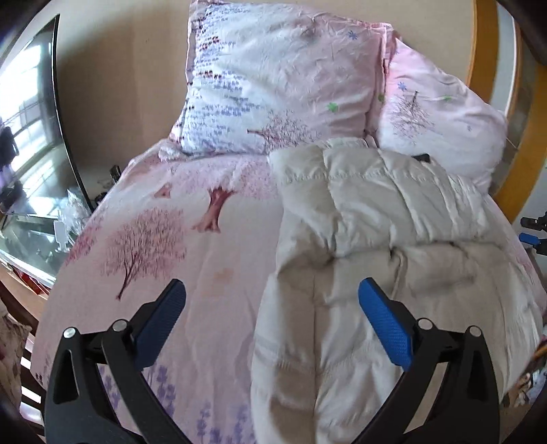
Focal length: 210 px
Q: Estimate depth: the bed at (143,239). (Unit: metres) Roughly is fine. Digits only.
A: 0.23
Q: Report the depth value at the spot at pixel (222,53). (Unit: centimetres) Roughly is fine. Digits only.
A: 31
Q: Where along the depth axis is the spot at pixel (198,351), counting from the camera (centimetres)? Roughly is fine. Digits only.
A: 15
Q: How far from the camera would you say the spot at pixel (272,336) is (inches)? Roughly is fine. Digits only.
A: 5
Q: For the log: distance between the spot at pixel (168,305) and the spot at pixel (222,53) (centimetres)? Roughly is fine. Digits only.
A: 45
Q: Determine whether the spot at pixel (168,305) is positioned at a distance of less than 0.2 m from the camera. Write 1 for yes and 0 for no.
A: 1
